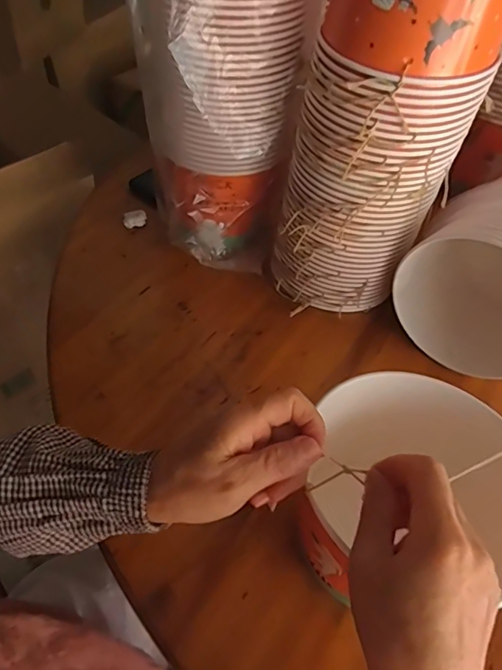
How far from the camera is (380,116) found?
0.426 m

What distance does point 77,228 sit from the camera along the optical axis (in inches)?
27.99

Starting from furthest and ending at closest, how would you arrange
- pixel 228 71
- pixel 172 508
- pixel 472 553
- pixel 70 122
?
pixel 70 122 > pixel 228 71 > pixel 172 508 > pixel 472 553

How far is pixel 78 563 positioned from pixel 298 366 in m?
0.372

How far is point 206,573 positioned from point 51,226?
646mm

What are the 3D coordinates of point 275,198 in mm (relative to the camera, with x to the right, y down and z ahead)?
(29, -191, 659)

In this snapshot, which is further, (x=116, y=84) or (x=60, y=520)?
(x=116, y=84)

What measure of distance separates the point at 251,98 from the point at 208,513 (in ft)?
1.390

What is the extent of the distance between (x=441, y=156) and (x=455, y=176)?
0.330m

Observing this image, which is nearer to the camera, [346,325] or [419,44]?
[419,44]

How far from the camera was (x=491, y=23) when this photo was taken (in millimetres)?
390

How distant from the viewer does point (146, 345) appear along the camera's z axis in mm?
556

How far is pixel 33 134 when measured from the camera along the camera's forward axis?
1366 millimetres

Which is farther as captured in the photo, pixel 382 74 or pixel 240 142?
pixel 240 142

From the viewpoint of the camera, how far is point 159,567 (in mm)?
397

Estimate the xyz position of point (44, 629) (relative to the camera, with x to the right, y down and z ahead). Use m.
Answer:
(-0.203, 0.286, 0.440)

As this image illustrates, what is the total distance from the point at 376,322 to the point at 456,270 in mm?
109

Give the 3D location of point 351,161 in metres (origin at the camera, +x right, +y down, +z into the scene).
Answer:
(0.092, -0.165, 0.461)

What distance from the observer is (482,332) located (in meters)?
0.561

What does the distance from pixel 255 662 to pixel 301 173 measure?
1.512ft

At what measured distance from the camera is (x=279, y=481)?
11.36 inches

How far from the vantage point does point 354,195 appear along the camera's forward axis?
1.607 ft

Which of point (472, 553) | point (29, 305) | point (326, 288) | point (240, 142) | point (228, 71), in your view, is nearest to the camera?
point (472, 553)
